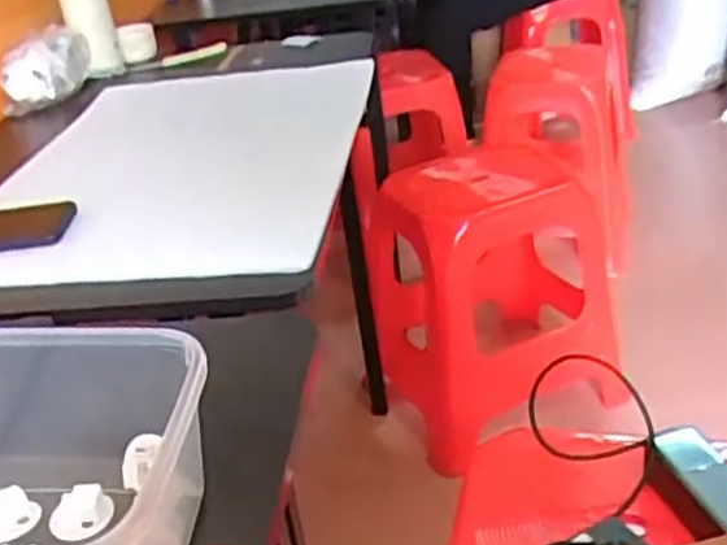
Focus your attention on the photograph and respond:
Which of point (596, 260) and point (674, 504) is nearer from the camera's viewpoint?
point (674, 504)

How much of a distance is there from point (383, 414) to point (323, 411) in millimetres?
122

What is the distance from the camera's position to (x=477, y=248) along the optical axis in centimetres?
144.0

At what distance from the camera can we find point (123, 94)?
1143 mm

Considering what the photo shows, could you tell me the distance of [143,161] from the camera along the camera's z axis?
49.95 inches

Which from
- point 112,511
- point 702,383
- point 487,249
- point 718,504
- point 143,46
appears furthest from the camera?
point 702,383

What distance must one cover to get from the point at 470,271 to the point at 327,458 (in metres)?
0.441

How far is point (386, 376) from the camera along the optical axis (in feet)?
5.555

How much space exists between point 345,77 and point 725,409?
1.257 meters

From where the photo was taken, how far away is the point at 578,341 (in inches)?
59.80

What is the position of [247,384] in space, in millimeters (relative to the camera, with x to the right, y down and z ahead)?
(-82, 79, 599)

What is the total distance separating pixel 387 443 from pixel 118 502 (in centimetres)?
119.7

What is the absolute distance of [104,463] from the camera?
0.486 meters

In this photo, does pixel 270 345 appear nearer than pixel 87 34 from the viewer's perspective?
Yes

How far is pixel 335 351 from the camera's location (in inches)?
66.35

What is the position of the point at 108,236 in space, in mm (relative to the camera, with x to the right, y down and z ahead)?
(-431, -60, 1442)

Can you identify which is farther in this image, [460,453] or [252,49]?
[460,453]

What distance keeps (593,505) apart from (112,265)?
37.97 inches

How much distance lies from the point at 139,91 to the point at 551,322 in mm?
1064

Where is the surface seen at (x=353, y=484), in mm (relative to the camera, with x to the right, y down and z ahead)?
(-18, 401, 1610)

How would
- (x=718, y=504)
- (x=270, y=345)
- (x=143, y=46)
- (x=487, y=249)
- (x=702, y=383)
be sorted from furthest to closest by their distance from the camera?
1. (x=702, y=383)
2. (x=487, y=249)
3. (x=143, y=46)
4. (x=718, y=504)
5. (x=270, y=345)

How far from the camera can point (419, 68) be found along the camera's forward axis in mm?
2012

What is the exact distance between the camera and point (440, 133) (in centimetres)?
246.3
